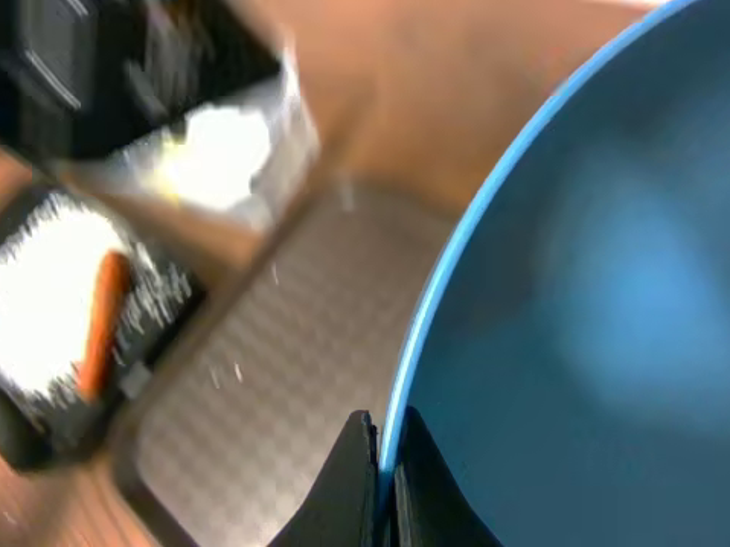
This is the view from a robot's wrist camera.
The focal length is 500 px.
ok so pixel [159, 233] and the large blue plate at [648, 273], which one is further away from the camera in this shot Pixel [159, 233].
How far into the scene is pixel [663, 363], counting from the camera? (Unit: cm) 13.0 centimeters.
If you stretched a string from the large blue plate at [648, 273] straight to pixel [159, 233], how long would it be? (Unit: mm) 430 millimeters.
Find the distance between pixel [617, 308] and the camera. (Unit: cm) 12.7 centimeters.
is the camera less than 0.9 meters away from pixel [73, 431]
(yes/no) Yes.
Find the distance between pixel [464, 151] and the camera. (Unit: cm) 41.9 centimeters.
